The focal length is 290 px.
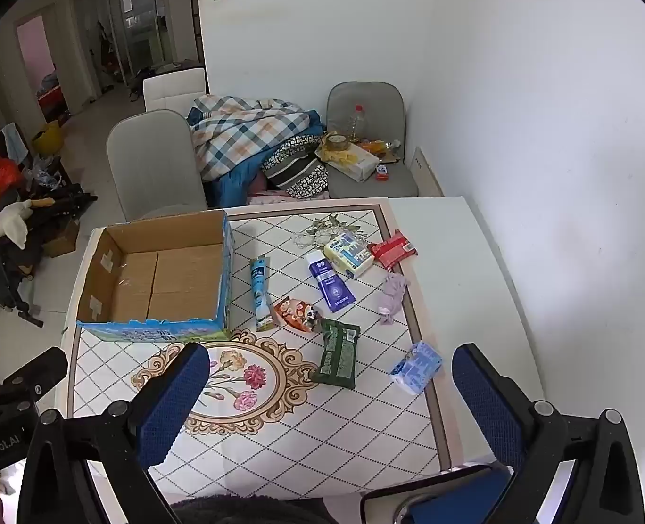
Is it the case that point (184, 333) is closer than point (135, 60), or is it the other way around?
point (184, 333)

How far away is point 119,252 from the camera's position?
0.595m

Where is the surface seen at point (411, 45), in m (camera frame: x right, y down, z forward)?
(0.375, -0.933, 0.955)

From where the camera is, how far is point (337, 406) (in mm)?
471

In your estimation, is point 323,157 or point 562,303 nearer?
point 562,303

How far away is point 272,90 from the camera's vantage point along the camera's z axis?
44.76 inches

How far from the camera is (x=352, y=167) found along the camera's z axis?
3.840ft

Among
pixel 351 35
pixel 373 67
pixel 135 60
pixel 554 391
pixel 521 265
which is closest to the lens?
pixel 554 391

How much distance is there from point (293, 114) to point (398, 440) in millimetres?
1163

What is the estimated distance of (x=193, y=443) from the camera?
411 mm

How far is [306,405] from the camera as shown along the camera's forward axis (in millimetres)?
470

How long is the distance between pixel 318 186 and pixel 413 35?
2.668 ft

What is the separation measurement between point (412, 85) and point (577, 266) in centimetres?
109.6

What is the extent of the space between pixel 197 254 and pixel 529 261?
0.784 meters

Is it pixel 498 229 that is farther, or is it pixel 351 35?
pixel 351 35

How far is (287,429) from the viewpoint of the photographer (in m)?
0.443

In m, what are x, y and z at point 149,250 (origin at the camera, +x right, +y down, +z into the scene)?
(-0.423, -0.027, 0.623)

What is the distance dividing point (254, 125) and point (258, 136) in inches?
2.03

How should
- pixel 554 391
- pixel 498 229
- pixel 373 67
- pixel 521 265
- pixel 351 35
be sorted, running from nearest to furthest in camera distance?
pixel 554 391
pixel 521 265
pixel 498 229
pixel 351 35
pixel 373 67

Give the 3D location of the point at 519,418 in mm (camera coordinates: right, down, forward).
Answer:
(56, 45, 60)

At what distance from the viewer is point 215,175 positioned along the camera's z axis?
1088 millimetres

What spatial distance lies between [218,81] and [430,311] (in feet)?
4.097

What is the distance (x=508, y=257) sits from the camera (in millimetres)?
653
